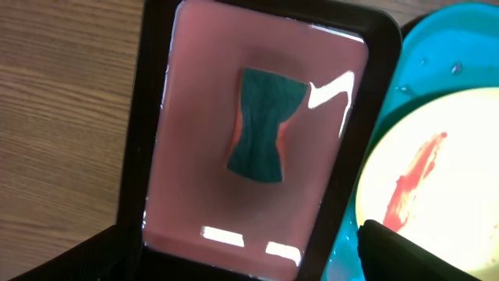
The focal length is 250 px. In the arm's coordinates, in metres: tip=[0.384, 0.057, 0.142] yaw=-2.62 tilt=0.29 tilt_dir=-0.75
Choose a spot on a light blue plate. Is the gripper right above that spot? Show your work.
Light blue plate: at (449, 58)
Going straight down, the gripper lands at: (261, 156)
Error right in the picture: about 0.153 m
Error up in the picture: about 0.081 m
Picture right, in the arm's axes = (cos(yaw), sin(yaw)) = (cos(-2.62), sin(-2.62)) = (-0.867, -0.498)
Picture up, in the arm's axes = (-sin(yaw), cos(yaw)) = (0.498, -0.867)
Move = error right * picture right + error up * picture up = 0.153 * (-0.867, -0.498) + 0.081 * (0.498, -0.867) = (-0.092, -0.146) m
New position = tip + move = (0.384, 0.057) + (-0.092, -0.146) = (0.292, -0.089) m
Length of the move = sqrt((-0.092)^2 + (-0.146)^2) = 0.173 m
Lined up (within 0.02 m)? 0.173 >= 0.02, so no
